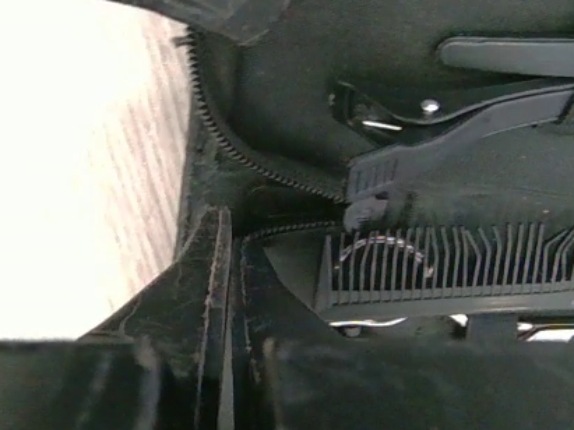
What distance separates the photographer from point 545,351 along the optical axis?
0.04m

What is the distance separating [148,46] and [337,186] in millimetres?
58

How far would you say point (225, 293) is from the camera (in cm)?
10.2

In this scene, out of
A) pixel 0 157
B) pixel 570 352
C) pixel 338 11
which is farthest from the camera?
pixel 0 157

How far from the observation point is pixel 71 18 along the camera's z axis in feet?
0.46

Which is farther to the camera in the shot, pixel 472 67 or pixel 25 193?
pixel 25 193

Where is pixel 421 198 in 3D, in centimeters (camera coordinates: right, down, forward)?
(3.3, -0.4, 15.4)

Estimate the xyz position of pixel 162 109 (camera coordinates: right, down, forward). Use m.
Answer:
(-0.032, -0.027, 0.150)

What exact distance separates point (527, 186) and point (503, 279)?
0.97 inches

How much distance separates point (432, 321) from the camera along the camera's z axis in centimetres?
16.1

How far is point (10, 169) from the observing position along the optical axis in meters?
0.15

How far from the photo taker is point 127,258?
0.16 meters

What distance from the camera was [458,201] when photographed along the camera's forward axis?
0.512 ft

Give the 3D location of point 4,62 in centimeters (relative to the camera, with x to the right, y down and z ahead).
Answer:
(-7.0, -3.8, 14.2)

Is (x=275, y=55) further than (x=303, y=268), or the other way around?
(x=303, y=268)

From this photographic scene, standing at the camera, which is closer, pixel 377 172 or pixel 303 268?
pixel 377 172

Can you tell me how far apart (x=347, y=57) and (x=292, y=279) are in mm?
58

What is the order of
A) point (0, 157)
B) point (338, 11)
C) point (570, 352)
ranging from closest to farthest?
point (570, 352) → point (338, 11) → point (0, 157)

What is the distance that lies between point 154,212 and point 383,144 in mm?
64

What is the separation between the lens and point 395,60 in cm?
13.3

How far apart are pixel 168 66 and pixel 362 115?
5.1 centimetres

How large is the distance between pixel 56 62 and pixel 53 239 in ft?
0.15

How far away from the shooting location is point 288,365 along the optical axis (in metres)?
0.04
